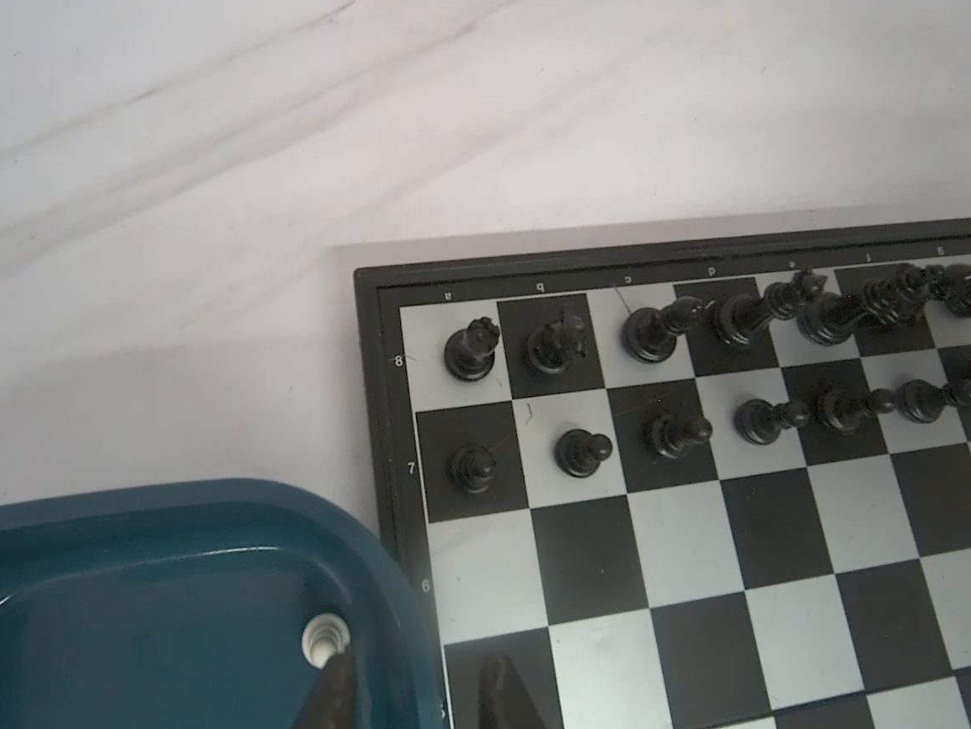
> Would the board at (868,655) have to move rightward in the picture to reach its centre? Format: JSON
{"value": "no"}
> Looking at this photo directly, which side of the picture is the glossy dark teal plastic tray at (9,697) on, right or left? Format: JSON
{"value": "left"}
